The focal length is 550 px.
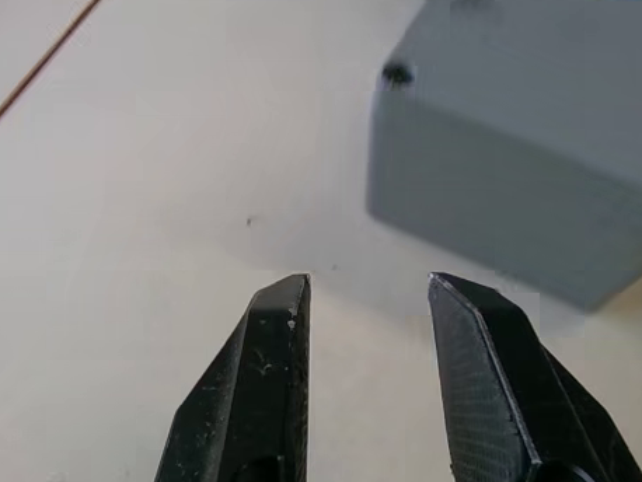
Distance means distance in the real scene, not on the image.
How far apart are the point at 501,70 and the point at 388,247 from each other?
0.060 metres

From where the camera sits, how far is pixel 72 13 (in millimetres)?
214

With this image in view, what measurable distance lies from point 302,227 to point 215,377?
0.329ft

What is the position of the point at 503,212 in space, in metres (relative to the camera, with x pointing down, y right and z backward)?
(-0.007, 0.046, -0.138)

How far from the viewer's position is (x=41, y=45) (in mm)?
206

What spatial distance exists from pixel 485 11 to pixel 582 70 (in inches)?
1.09

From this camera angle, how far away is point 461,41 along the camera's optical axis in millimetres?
132

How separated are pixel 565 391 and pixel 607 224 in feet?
0.238

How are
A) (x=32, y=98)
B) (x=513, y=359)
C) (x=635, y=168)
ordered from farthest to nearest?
1. (x=32, y=98)
2. (x=635, y=168)
3. (x=513, y=359)

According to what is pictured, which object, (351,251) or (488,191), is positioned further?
(351,251)

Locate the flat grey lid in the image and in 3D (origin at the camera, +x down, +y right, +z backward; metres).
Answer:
[596,44], at (-0.048, 0.067, -0.133)

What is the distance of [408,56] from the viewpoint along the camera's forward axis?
0.129 meters

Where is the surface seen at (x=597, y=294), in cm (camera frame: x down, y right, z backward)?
(1.4, 7.4, -14.7)

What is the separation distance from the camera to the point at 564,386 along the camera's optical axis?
6.8 centimetres

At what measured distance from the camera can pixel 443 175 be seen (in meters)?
0.138

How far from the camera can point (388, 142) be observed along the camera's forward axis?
0.450 feet

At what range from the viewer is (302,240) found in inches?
6.52

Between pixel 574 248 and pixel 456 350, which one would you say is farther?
pixel 574 248
